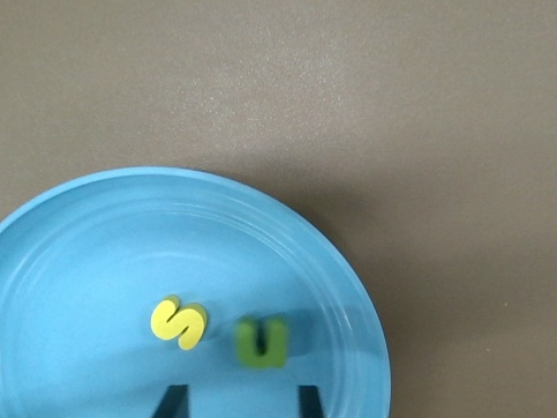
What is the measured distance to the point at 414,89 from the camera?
0.198 meters

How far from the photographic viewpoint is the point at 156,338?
0.667ft

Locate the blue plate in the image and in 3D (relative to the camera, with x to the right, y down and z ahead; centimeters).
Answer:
[36, 305], at (-11.0, 4.4, 19.7)

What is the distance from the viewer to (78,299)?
7.86 inches

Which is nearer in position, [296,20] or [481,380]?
[296,20]

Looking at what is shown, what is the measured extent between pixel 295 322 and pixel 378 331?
0.038 metres

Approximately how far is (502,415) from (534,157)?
126 mm

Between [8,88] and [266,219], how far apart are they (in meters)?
0.128

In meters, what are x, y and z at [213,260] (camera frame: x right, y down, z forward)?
(-0.029, 0.023, 0.200)

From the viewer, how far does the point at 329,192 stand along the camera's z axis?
203 millimetres

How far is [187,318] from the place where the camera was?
0.198 metres

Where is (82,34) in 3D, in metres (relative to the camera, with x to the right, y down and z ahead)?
(-0.084, -0.075, 0.194)

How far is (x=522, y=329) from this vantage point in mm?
212

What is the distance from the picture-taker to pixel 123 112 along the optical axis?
19.8 centimetres

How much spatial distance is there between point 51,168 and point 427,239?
0.174 m

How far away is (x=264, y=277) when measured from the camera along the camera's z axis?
20.0 cm

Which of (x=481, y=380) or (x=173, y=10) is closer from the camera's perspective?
(x=173, y=10)
